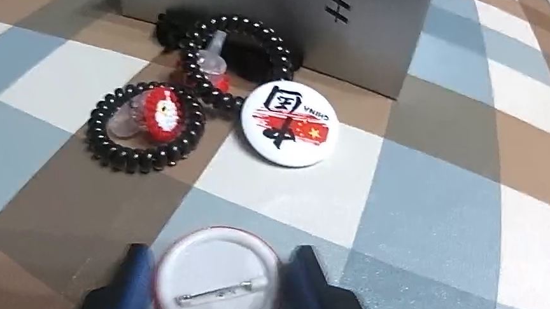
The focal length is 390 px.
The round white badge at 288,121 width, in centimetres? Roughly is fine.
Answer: 4cm
